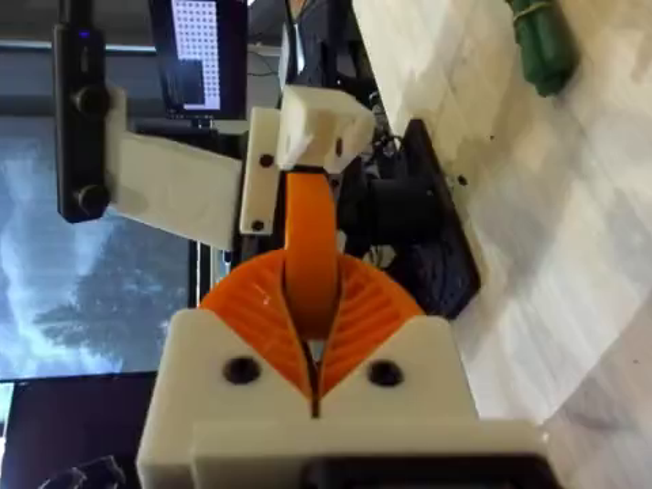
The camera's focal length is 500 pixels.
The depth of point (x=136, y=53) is 2.99 m.
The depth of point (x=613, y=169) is 0.27 m.
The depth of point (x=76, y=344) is 2.31 m.
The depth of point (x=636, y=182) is 0.26 m.
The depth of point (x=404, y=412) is 0.12 m.
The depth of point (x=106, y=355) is 2.32 m.
